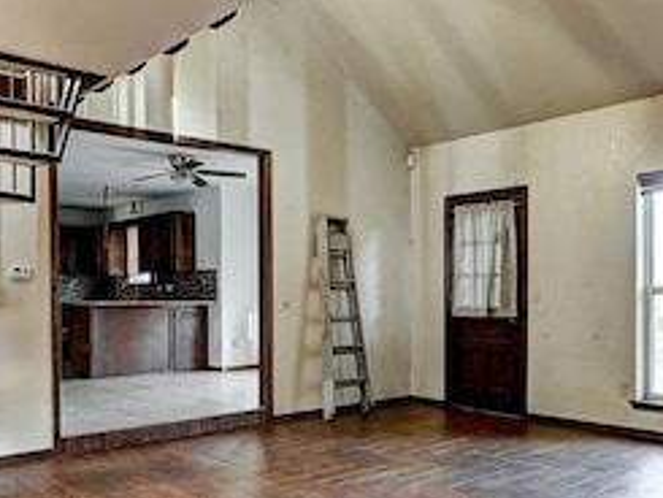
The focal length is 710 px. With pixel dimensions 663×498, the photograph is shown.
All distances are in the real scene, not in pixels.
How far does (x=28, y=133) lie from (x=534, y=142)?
3.97m

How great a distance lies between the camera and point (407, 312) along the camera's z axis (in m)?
7.00

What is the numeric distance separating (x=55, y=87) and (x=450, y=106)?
3383mm

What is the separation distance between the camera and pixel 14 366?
4.53m

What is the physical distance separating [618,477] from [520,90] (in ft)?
10.3

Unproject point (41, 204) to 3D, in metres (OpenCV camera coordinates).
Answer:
(-1.94, -0.28, 4.75)

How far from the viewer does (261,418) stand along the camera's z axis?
5.85m

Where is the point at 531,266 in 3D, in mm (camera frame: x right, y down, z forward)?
(1702, 179, 6076)

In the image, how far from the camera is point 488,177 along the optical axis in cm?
647

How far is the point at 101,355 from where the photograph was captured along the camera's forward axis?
861 centimetres

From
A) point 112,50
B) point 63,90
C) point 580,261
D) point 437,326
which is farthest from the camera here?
point 437,326

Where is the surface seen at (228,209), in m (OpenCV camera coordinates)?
(-1.45, -0.50, 9.98)

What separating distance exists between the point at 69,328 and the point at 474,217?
5.13 m

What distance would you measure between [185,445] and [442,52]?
12.0ft

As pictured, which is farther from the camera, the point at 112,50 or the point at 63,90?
the point at 63,90

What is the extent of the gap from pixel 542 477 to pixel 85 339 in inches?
242

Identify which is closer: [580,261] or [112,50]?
[112,50]

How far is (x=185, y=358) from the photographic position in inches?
376

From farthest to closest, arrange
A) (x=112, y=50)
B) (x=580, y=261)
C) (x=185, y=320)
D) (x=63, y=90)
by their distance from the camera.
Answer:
1. (x=185, y=320)
2. (x=580, y=261)
3. (x=63, y=90)
4. (x=112, y=50)

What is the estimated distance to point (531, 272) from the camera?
239 inches

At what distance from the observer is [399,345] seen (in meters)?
6.89

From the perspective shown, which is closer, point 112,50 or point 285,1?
point 112,50

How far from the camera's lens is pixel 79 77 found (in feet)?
12.0
